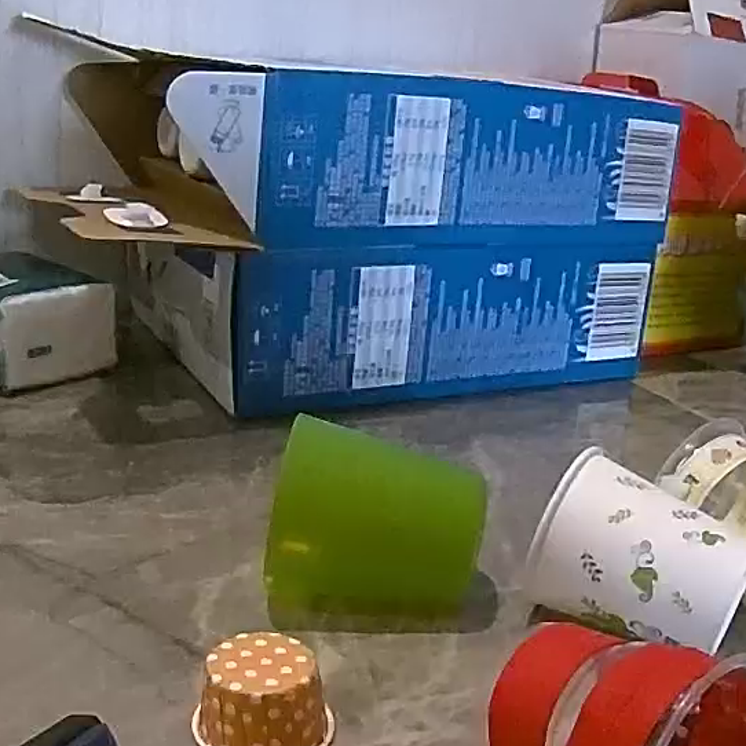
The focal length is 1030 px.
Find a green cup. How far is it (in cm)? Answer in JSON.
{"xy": [373, 533], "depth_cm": 38.5}
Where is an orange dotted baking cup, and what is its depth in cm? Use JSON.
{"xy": [262, 701], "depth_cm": 31.0}
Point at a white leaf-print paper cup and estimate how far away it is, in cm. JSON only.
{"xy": [642, 552], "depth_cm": 37.4}
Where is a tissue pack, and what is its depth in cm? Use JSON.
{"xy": [19, 321], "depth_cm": 57.4}
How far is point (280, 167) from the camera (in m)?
0.513
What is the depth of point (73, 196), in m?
0.626
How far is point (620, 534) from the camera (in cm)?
37.7
